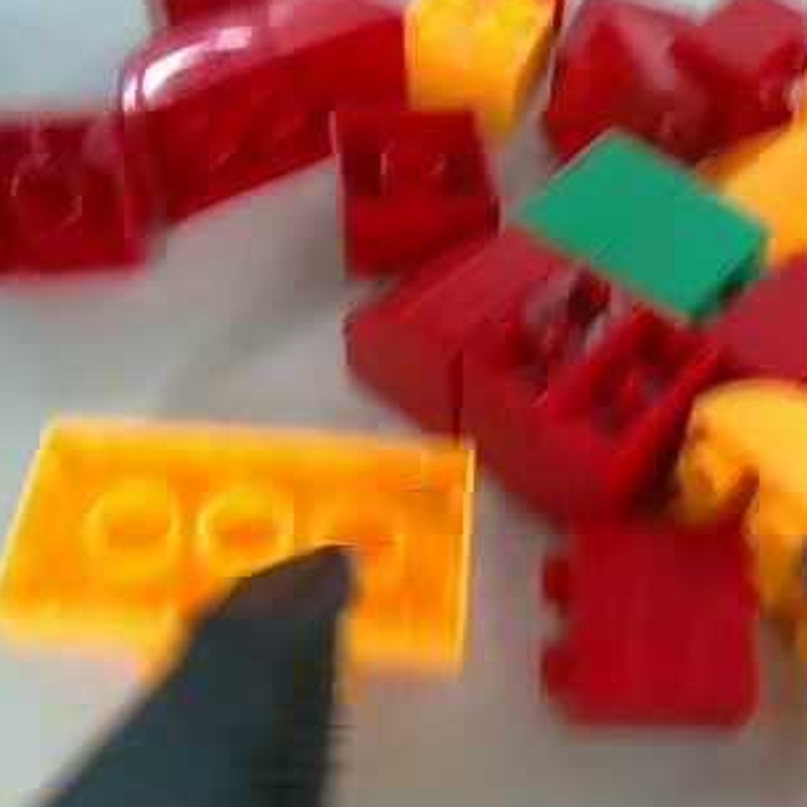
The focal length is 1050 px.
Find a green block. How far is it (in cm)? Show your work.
Location: (649, 223)
Edge pixels: (559, 171), (748, 282)
Size in the image = sqrt((748 - 559)^2 + (282 - 171)^2) = 219 px
True size ≈ 3.8 cm
Distance from the camera = focal length * true size / size in the image = 1050 * 3.8 / 219 = 18.2 cm
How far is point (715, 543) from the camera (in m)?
0.152
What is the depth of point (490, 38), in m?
0.214
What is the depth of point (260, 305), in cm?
19.5
